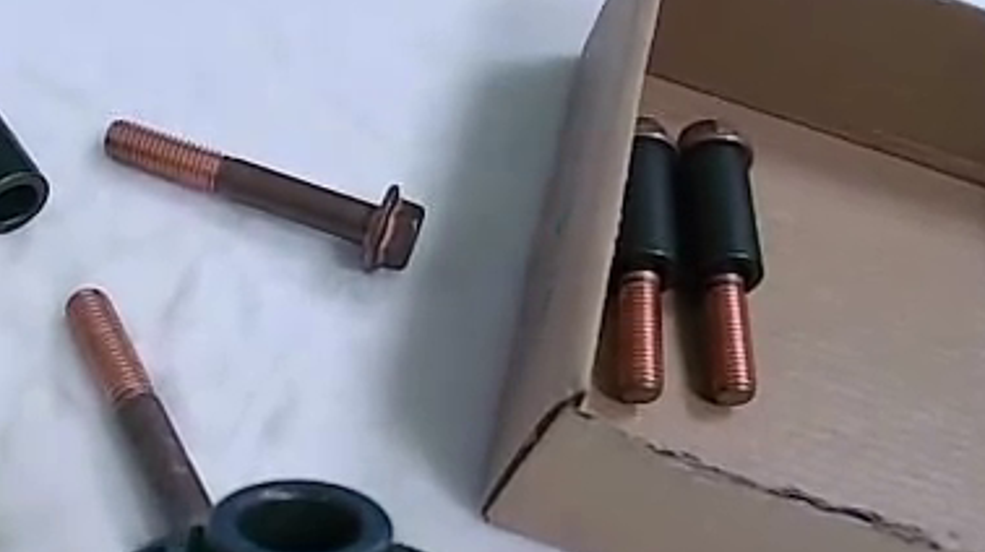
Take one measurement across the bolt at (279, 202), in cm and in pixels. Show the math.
Actual span ≈ 7.0 cm
Endpoints: (125, 166), (419, 236)
Span in pixels = √((419 - 125)² + (236 - 166)²) = 302 px
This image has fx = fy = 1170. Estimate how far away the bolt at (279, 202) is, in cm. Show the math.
Distance = focal length × actual span / span in pixels = 1170 × 7.0 / 302 = 27.1 cm
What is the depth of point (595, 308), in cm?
21.1
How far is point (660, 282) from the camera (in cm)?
27.2
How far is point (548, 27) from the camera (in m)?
0.327
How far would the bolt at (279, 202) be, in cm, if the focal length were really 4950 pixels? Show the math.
Distance = focal length × actual span / span in pixels = 4950 × 7.0 / 302 = 114.7 cm
